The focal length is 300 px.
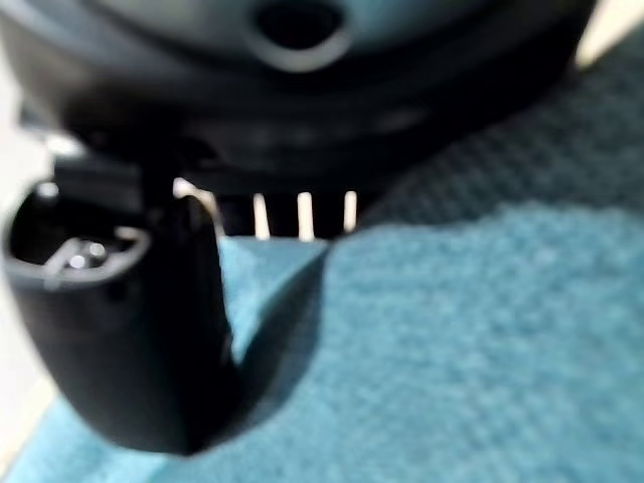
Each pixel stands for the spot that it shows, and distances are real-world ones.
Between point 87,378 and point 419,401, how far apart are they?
0.247 ft

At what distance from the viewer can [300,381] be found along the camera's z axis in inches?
3.06

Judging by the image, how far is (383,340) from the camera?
2.98 inches

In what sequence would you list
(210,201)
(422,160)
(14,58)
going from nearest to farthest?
(14,58)
(422,160)
(210,201)

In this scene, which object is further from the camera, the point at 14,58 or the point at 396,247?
the point at 396,247

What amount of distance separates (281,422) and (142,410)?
34mm

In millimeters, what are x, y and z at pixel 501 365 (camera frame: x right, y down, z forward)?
(42, 26, 71)

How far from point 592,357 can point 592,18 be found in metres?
0.061

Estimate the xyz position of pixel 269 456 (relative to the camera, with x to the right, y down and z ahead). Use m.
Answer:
(-0.013, 0.050, 0.076)

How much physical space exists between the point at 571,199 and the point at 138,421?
0.388ft

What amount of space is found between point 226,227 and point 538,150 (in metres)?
0.097

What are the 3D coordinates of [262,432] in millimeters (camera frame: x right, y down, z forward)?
(-16, 47, 80)

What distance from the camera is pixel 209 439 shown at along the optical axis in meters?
0.087

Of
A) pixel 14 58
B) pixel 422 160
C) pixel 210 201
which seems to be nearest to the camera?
pixel 14 58

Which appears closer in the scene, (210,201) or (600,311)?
(600,311)

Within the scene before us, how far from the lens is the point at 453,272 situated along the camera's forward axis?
0.257 ft

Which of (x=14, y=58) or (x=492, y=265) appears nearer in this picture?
(x=14, y=58)

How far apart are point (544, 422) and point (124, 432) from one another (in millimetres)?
99

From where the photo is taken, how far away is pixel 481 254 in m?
0.081

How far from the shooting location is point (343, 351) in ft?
0.276

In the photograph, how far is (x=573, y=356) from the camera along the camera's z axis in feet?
0.208

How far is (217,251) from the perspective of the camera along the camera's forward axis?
0.245ft

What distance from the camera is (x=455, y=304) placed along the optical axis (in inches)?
3.03
